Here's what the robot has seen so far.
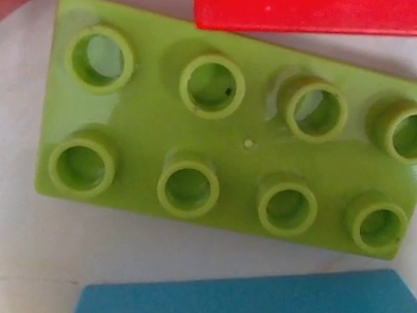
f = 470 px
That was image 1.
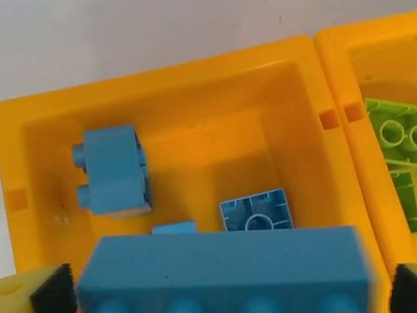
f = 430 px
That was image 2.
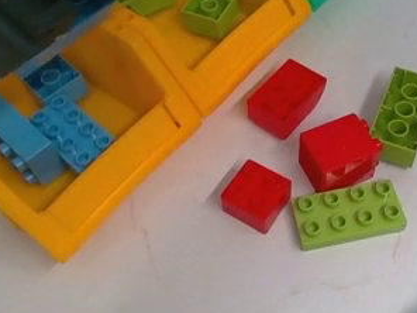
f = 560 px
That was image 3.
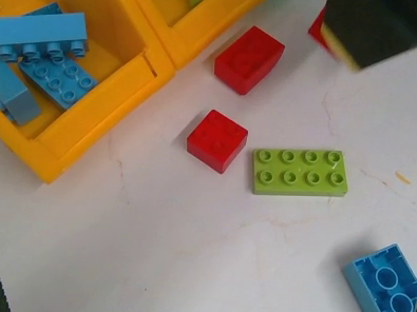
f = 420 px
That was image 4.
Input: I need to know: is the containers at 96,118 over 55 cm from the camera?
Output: no
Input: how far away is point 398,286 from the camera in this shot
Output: Roughly 25.4 cm from the viewpoint.
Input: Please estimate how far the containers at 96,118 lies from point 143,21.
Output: Around 7.2 cm.
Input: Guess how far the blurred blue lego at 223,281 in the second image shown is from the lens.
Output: Its depth is about 8.2 cm.
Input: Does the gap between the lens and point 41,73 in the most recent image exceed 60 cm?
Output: no
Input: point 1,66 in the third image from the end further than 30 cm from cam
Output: no
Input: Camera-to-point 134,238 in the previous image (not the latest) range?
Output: The depth is 34.3 cm.
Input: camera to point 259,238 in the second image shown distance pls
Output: Looks like 9.2 cm.
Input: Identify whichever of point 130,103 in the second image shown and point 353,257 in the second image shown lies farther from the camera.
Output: It would be point 130,103 in the second image shown.
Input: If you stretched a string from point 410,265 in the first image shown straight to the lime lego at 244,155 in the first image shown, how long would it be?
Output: About 4.7 cm apart.
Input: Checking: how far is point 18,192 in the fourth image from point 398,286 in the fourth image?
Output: It's about 25.5 cm.
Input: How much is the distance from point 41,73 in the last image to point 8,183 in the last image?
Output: The distance is about 8.3 cm.
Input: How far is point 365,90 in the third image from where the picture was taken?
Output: The camera is 38.6 cm from point 365,90 in the third image.
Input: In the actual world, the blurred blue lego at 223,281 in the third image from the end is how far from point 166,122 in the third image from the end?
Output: Straight line: 12.0 cm.
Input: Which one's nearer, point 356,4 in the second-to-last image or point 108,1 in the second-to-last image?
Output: Point 108,1 in the second-to-last image is nearer the lens.
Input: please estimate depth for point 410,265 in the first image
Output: It's about 9.3 cm away.
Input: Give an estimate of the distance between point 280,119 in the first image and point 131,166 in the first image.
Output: Estimated: 2.4 cm.
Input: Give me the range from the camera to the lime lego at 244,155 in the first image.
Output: 7.4 cm from the camera.
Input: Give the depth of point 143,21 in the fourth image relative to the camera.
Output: Looks like 27.6 cm.
